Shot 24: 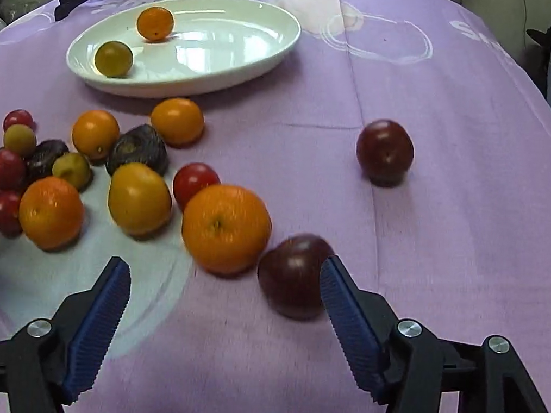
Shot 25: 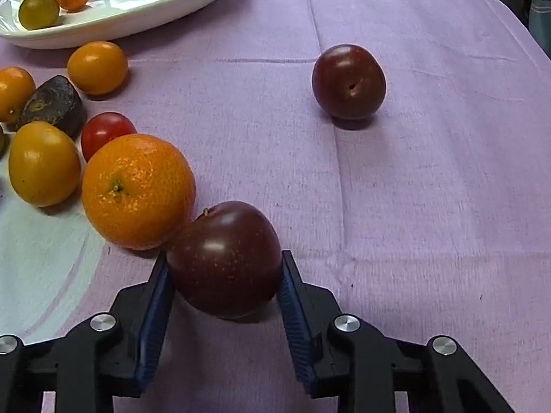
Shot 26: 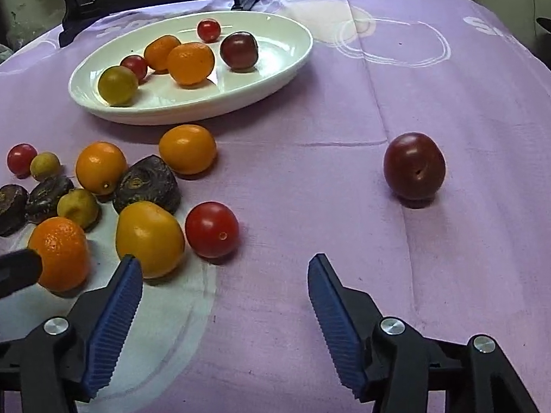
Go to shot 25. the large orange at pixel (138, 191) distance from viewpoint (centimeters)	11.3
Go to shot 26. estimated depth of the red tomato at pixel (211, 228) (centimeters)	16.9
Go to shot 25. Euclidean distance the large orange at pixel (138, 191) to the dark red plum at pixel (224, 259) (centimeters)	3.9
